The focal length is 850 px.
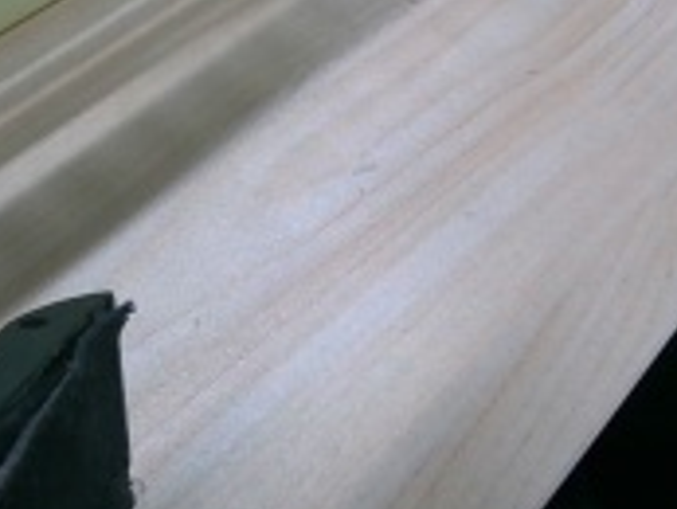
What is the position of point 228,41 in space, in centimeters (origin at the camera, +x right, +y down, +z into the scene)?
(-2.0, -4.0, 16.2)

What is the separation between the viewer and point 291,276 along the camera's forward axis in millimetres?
138

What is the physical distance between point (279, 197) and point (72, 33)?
0.164 ft

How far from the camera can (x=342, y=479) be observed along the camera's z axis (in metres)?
0.122

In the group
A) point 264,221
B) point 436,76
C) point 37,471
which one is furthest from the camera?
point 436,76

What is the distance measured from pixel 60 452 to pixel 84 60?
9.5 centimetres

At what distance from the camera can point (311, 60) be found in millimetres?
163

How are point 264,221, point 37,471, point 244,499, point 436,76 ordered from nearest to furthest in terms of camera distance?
1. point 37,471
2. point 244,499
3. point 264,221
4. point 436,76

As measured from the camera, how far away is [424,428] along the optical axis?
128 millimetres

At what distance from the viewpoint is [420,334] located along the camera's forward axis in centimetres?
13.6

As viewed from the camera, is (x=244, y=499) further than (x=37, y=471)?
Yes

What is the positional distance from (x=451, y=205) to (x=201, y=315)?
0.049 m

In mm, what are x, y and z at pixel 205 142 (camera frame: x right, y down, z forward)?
(-23, -19, 149)

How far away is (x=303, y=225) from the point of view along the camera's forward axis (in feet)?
0.470

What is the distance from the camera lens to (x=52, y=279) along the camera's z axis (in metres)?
0.131

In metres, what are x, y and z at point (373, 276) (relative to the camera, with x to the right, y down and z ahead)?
(0.006, 0.004, 0.140)

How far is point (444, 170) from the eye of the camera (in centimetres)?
15.4

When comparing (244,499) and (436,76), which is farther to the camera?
(436,76)

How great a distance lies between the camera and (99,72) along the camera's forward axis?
153 mm

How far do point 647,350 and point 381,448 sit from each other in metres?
0.050

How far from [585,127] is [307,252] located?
6.3cm

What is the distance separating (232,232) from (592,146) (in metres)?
0.072

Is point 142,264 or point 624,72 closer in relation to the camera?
point 142,264
